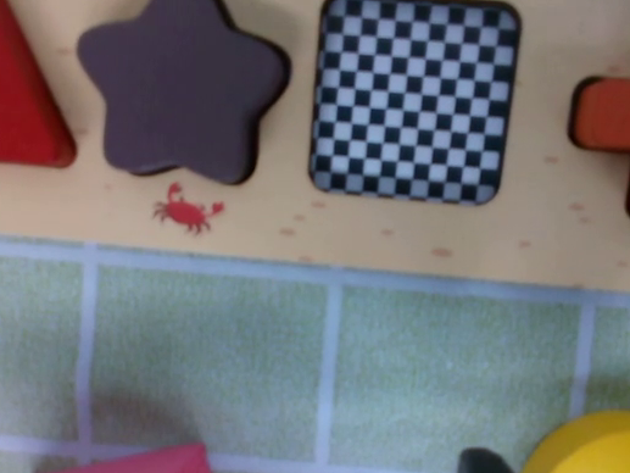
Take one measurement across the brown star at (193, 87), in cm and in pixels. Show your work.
True size ≈ 3.4 cm
Endpoints: (90, 76), (277, 96)
Size in the image = √((277 − 90)² + (96 − 76)²) = 188 px
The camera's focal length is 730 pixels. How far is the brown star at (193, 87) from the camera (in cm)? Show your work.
Depth = focal length × true size / size in the image = 730 × 3.4 / 188 = 13.2 cm
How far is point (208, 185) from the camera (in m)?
0.14
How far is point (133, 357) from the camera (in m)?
0.15
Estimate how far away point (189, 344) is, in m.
0.15
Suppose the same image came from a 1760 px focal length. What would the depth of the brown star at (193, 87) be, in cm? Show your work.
Depth = focal length × true size / size in the image = 1760 × 3.4 / 188 = 31.8 cm
